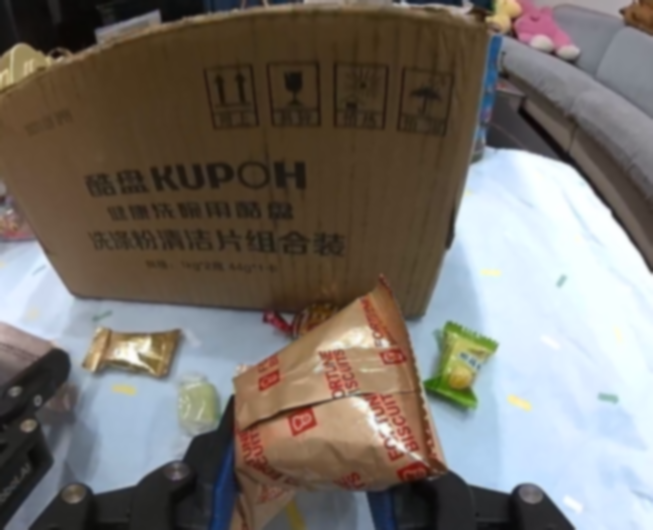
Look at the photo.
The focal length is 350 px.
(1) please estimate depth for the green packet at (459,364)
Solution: 15.6 cm.
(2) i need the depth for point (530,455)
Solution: 13.2 cm.
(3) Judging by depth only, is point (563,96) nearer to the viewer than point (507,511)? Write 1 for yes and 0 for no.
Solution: 0
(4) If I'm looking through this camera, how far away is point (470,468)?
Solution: 13.1 cm.
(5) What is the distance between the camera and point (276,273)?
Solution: 16.9 cm.
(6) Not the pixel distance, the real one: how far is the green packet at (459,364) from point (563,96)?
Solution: 132.3 cm.
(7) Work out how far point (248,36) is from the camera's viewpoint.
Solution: 9.3 cm.
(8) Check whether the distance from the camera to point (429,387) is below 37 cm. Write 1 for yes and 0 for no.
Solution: 1
